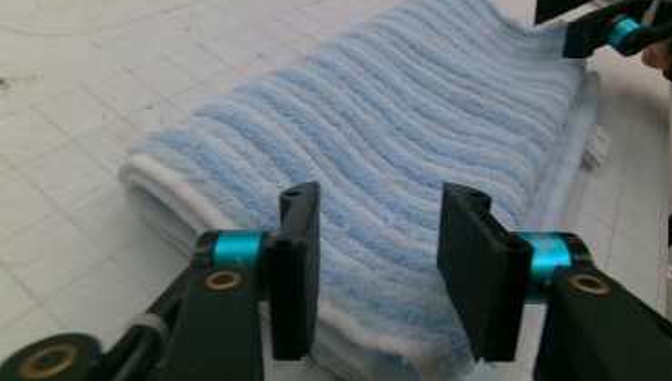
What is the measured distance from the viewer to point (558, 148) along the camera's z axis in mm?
207

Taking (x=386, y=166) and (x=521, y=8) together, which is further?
(x=521, y=8)

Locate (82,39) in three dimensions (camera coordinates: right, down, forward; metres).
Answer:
(-0.114, -0.068, 0.180)

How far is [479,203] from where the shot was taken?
0.095 meters

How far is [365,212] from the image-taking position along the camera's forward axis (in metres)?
0.146

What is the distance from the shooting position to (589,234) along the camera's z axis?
18.1 centimetres

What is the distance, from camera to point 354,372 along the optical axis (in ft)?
0.306

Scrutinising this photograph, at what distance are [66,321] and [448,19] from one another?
236 millimetres

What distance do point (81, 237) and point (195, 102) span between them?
7.5 cm

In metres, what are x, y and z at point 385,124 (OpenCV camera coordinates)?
(0.022, -0.029, 0.178)

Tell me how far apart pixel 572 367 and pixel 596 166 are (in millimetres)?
196

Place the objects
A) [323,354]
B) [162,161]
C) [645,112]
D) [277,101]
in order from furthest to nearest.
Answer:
[645,112], [277,101], [162,161], [323,354]

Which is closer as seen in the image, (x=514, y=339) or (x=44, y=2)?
(x=514, y=339)

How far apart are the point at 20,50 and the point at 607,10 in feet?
0.929

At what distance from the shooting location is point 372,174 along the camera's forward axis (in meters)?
0.165

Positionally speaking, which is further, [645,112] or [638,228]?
[645,112]

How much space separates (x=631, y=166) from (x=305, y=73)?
20.0 centimetres

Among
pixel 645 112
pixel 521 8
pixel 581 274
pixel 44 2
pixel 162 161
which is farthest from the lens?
pixel 521 8

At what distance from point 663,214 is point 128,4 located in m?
0.304

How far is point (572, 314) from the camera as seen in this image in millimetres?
61

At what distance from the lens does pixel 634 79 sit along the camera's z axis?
0.324m

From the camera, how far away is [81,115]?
151 mm

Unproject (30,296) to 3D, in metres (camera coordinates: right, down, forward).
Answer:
(-0.083, 0.029, 0.107)
